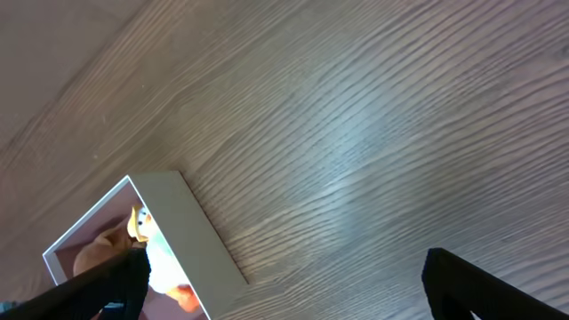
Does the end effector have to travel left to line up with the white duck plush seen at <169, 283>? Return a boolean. true
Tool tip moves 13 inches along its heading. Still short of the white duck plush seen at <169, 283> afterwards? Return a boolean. false
